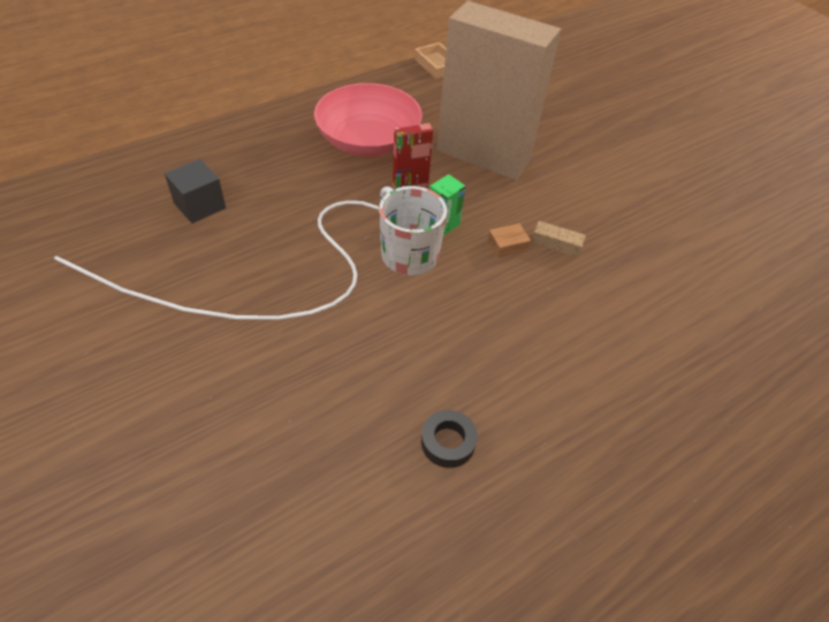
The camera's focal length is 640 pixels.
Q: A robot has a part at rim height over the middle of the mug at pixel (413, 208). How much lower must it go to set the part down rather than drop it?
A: 0.069 metres
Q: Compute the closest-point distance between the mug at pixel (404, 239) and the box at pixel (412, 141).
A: 0.036 metres
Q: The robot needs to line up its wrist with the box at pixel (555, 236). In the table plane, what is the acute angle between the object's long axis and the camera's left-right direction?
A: 22°
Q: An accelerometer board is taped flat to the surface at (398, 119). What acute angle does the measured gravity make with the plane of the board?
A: 47°
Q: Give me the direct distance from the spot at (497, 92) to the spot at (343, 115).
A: 0.259 metres
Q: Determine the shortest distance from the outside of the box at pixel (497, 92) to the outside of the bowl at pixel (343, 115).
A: 0.026 metres
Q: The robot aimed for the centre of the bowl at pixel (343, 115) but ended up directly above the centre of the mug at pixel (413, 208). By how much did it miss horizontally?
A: 0.243 metres
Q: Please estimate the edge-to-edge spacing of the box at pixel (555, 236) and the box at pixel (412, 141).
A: 0.158 metres
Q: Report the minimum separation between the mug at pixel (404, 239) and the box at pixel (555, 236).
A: 0.125 metres
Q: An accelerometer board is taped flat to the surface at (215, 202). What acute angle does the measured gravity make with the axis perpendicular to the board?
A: 90°
